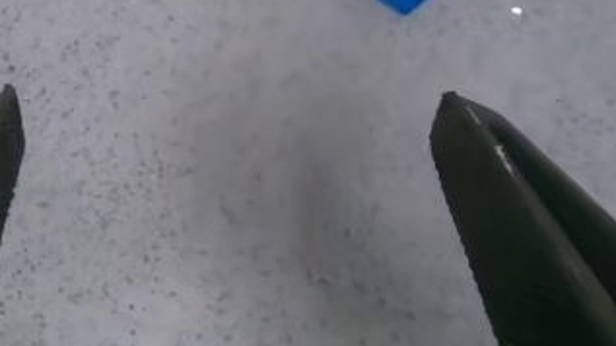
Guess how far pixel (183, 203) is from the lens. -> 352 millimetres
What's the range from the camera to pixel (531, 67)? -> 404 millimetres
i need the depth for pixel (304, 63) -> 384 millimetres
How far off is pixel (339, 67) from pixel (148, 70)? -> 114 millimetres
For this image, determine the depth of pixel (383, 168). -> 375 millimetres
